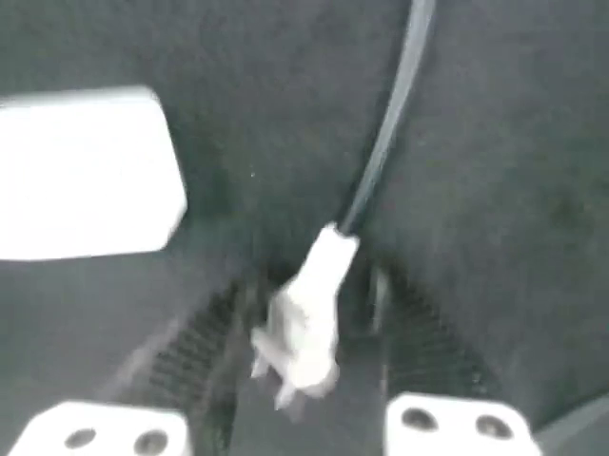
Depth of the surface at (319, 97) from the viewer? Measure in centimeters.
Roughly 9.3 cm.
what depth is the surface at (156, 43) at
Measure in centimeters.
Roughly 8.9 cm.
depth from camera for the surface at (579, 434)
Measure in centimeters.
Roughly 14.2 cm.
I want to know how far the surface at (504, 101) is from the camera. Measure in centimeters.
Roughly 9.2 cm.
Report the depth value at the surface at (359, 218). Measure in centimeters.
Roughly 10.6 cm.
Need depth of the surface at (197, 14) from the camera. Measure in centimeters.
Roughly 8.6 cm.
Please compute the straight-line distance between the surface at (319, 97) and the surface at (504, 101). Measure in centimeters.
Roughly 3.9 cm.
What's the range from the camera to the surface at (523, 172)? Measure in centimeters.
Roughly 9.9 cm.
